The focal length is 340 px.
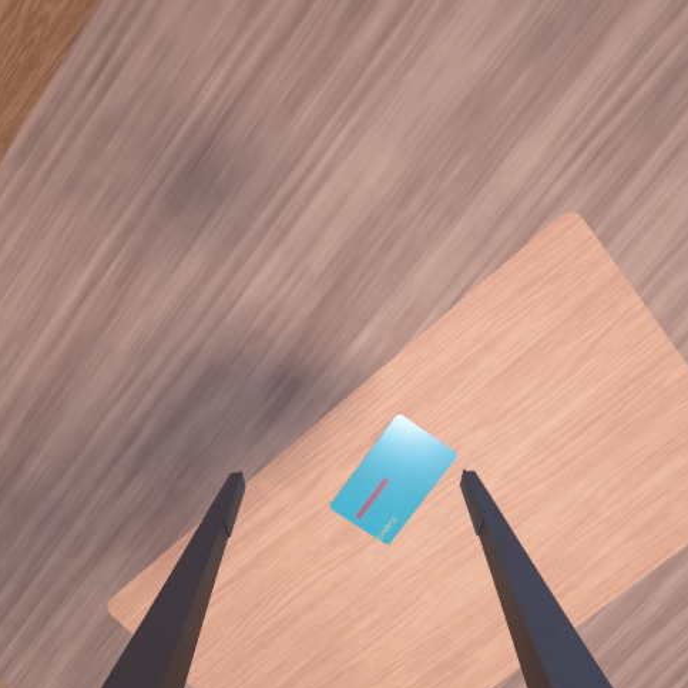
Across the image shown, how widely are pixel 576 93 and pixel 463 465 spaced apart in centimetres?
25.0

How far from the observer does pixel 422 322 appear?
23.0 centimetres

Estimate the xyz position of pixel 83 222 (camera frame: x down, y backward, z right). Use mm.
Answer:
(-75, -224, -165)

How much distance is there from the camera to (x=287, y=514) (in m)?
0.239

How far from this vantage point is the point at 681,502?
0.241 meters

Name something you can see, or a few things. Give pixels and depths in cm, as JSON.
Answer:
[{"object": "card", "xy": [393, 479], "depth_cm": 23.7}]

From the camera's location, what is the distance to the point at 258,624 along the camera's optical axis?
0.806 feet

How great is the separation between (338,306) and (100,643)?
0.311m

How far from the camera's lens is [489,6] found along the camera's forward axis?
216 millimetres

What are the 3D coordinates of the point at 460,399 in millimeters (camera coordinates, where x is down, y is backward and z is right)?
(40, -234, 82)

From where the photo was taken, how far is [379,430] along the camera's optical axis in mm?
235

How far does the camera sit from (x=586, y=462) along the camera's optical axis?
0.782 feet

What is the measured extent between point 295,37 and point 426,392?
0.768 ft

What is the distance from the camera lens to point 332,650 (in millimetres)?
248

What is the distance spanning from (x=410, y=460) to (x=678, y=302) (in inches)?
8.33
